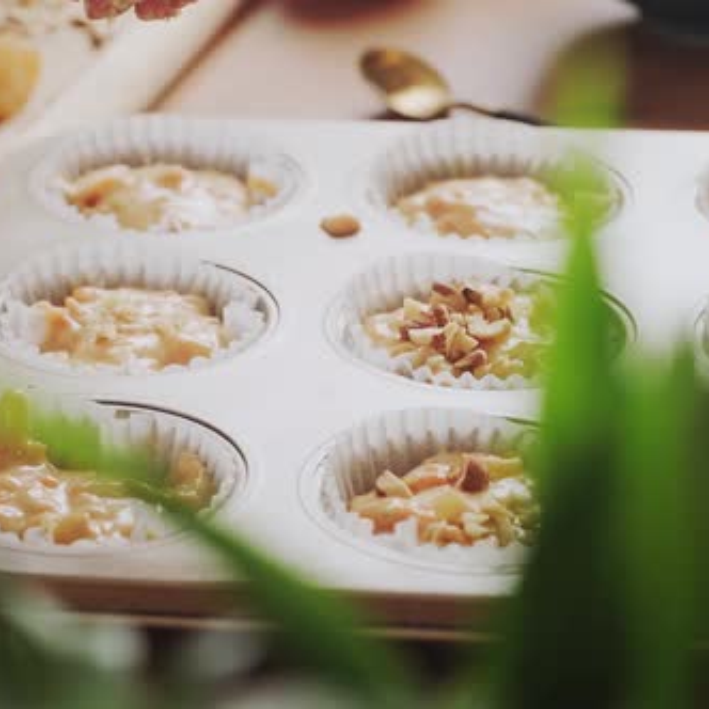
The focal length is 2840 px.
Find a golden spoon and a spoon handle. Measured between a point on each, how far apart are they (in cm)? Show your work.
Golden spoon: pixel (421, 88), depth ~ 84.9 cm
Spoon handle: pixel (502, 114), depth ~ 83.1 cm
Difference across the image ~ 2.4 cm
Depth difference = 84.9 - 83.1 = 1.8 cm
Total distance = sqrt(difference across the image**2 + depth difference**2) = sqrt(2.4**2 + 1.8**2) = 3.0 cm
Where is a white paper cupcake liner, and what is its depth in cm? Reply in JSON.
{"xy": [114, 432], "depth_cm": 67.9}
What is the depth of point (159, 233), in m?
0.764
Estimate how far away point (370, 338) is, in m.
0.729
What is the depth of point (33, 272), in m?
0.747
